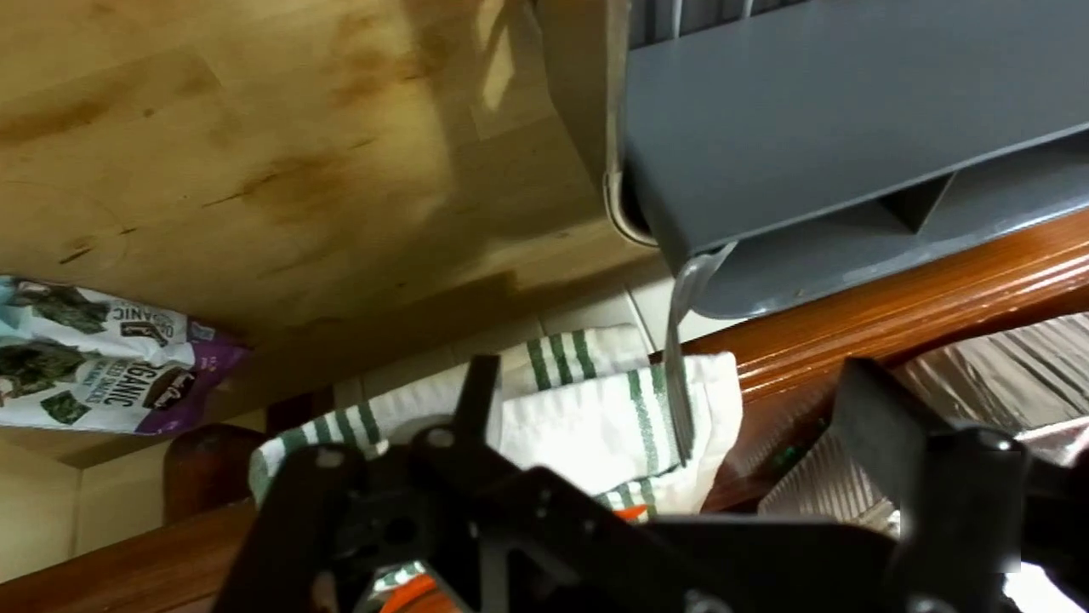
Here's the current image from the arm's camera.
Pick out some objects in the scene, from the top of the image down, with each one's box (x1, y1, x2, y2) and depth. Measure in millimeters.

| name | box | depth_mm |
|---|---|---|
| gray plastic dish rack | [537, 0, 1089, 318] | 199 |
| seaweed snack bag | [0, 277, 248, 434] | 313 |
| green striped white towel | [250, 326, 741, 516] | 291 |

